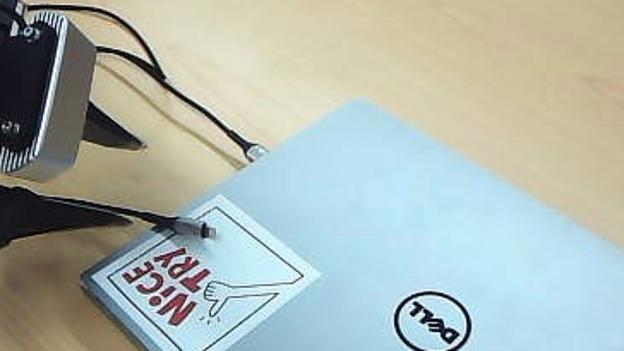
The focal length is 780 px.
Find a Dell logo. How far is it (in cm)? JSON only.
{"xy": [432, 321], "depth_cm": 40.9}
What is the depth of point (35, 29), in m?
0.34
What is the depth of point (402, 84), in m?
0.59
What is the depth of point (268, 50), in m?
0.63
